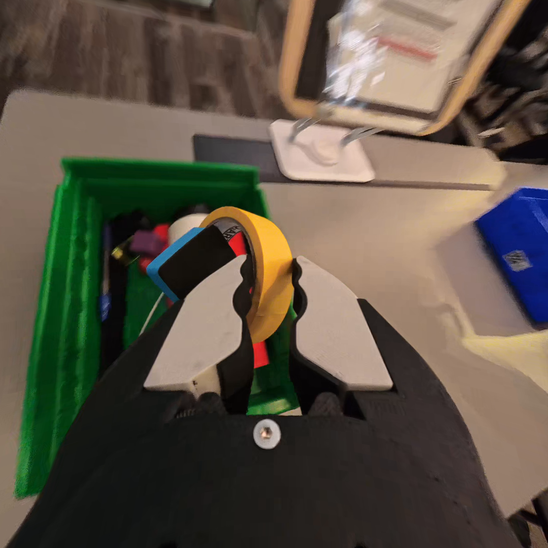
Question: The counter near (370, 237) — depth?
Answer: 45.8 centimetres

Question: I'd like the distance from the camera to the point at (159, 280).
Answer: 15.1 centimetres

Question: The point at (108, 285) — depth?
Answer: 26.9 centimetres

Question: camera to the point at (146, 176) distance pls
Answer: 27.5 centimetres

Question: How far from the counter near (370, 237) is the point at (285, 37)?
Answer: 33.2 centimetres

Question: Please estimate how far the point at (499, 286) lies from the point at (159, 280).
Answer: 67.0 centimetres

